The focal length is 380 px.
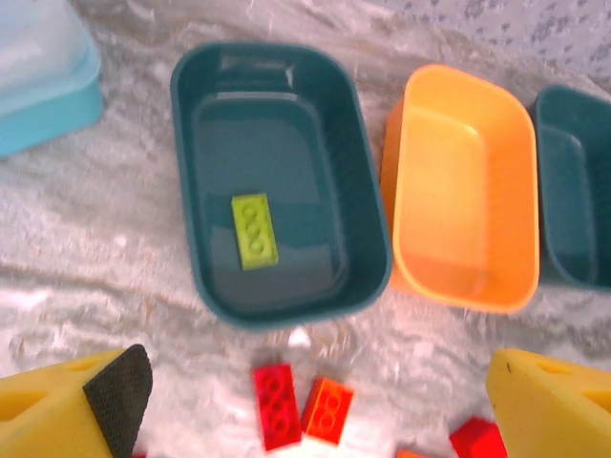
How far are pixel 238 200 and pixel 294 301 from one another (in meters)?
0.106

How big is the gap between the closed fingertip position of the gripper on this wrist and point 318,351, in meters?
0.267

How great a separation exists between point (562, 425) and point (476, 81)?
1.351 ft

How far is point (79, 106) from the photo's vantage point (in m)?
0.290

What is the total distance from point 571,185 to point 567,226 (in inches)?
2.38

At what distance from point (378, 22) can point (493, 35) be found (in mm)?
188

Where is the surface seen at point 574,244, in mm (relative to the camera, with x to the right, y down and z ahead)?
(339, 19, 475)

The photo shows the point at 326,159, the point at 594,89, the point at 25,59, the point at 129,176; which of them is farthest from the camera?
the point at 594,89

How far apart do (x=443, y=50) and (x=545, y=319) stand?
0.363 m

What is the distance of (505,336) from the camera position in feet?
1.364

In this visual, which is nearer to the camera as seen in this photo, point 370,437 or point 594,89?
point 370,437

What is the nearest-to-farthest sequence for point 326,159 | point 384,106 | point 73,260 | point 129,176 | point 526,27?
point 73,260
point 129,176
point 326,159
point 384,106
point 526,27

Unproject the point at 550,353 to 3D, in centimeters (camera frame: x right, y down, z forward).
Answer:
(27.9, 14.4, 43.0)

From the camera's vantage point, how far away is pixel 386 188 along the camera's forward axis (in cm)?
37.0

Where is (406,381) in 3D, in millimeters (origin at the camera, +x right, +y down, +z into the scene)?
(95, 150, 368)

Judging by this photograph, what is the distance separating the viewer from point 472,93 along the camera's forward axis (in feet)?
1.363

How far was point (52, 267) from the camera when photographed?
29.8cm

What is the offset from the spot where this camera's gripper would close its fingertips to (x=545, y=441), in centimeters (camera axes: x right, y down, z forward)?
(4.4, 0.5, -2.2)

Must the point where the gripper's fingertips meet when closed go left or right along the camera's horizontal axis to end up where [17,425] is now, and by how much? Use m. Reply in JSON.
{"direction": "left", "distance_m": 0.047}

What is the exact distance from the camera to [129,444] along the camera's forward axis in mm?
86

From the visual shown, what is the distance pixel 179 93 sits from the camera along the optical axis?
0.986 feet

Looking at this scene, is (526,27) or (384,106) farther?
(526,27)

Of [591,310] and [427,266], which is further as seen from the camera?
[591,310]

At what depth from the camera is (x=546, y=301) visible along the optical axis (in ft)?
1.462

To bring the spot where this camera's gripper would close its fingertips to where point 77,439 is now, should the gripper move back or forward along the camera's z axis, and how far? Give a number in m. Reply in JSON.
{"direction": "back", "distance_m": 0.025}

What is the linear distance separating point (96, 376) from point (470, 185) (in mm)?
444

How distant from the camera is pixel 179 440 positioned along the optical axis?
298 millimetres
